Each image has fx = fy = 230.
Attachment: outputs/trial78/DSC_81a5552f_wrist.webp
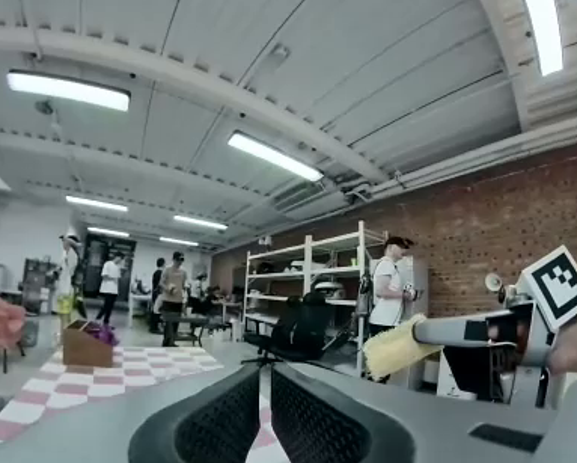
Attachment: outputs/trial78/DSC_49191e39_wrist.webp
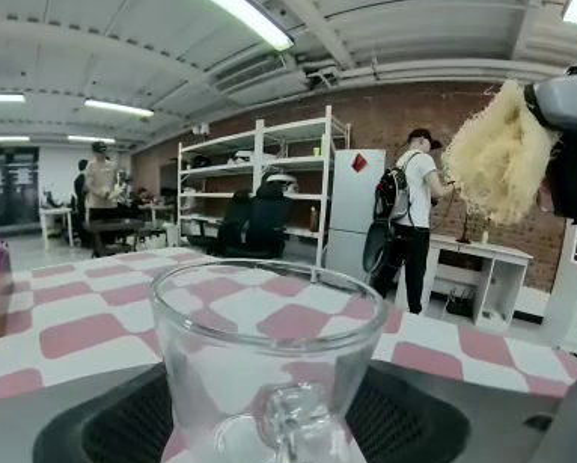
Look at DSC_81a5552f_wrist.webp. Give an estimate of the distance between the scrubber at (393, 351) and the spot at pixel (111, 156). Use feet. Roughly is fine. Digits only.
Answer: 13
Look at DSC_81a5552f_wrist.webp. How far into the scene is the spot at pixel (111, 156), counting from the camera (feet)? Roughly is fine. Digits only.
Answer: 9
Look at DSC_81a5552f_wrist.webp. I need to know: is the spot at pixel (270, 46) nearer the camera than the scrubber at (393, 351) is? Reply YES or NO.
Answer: NO.
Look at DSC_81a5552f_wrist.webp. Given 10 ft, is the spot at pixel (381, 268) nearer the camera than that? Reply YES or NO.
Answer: YES.
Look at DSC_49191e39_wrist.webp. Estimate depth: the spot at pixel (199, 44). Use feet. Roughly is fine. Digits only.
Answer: 8
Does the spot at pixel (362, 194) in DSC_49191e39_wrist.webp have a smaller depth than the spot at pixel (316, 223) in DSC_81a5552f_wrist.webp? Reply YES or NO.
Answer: YES.
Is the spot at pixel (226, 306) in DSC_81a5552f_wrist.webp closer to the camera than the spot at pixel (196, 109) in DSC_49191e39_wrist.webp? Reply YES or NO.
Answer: NO.
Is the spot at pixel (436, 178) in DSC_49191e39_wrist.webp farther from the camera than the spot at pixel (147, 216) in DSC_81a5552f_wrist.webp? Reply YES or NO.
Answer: NO.
